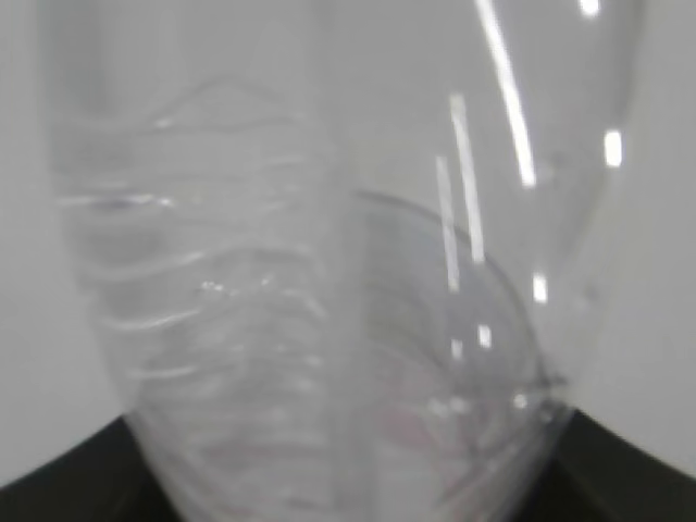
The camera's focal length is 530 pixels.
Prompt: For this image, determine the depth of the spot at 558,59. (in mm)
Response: The spot at 558,59 sits about 277mm away.

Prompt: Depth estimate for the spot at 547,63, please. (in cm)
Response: Estimated at 27.8cm.

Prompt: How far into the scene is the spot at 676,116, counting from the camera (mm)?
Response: Its depth is about 258mm.

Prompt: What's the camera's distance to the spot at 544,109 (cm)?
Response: It's roughly 27.6cm from the lens.

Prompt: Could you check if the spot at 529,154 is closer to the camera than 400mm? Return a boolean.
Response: True

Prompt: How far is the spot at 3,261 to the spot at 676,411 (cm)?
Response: It's about 32.5cm.

